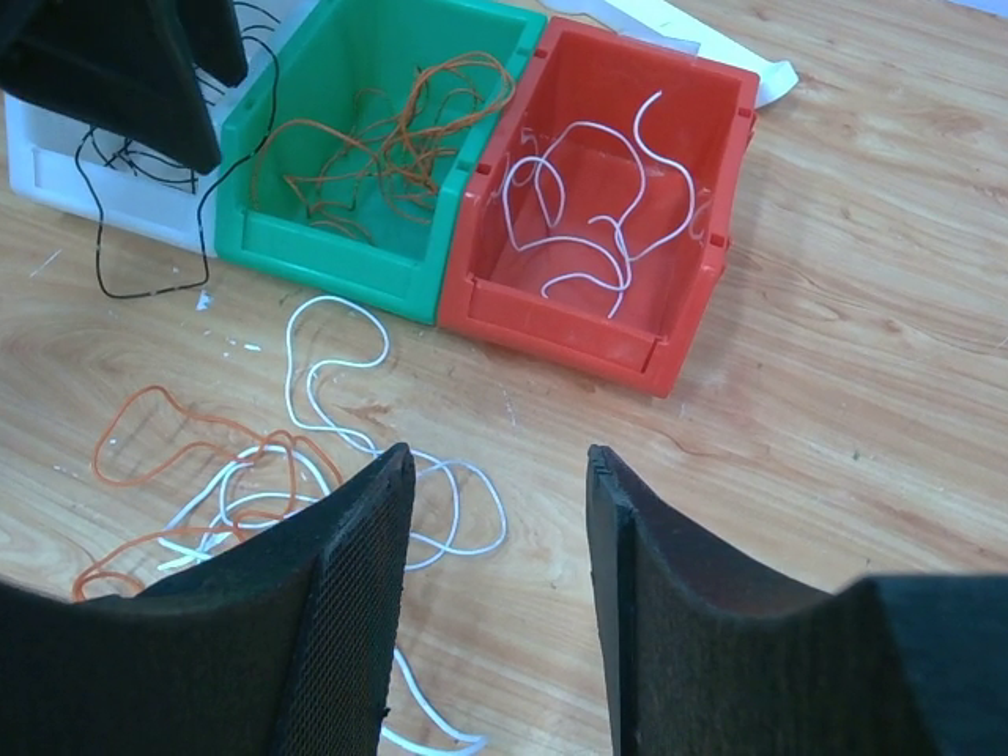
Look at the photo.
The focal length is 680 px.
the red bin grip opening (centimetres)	12
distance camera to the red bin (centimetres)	32
